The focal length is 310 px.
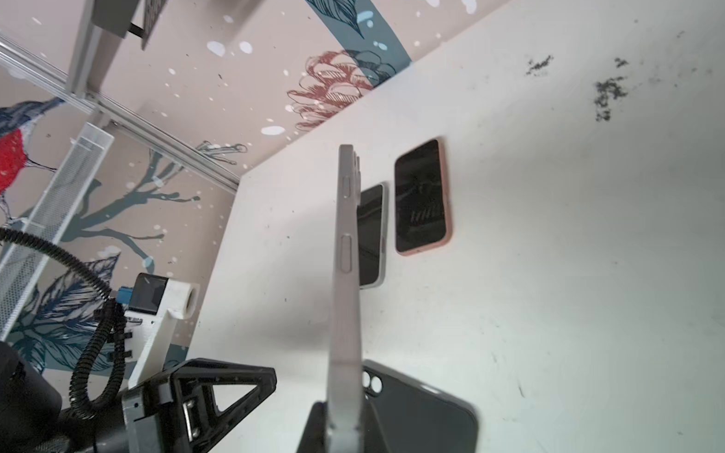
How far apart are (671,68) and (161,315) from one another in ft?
1.574

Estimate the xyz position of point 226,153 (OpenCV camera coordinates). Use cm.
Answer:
(-37.9, -18.8, 84.8)

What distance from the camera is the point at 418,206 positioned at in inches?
15.97

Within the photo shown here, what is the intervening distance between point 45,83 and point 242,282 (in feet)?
1.947

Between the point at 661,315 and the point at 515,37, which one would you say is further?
the point at 515,37

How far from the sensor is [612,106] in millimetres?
314

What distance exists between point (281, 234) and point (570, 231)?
485 mm

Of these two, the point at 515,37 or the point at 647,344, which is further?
the point at 515,37

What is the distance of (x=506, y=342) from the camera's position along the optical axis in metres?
0.288

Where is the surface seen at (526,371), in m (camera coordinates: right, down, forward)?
(0.138, 0.115, 0.269)

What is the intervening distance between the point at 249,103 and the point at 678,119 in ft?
2.255

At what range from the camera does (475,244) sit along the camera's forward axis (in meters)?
0.345

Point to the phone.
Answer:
(347, 253)

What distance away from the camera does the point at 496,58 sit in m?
0.433

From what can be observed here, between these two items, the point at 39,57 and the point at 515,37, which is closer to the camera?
the point at 515,37

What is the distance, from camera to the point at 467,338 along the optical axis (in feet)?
1.020

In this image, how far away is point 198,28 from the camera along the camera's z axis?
0.564 m

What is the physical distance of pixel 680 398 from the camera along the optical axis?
0.212 meters
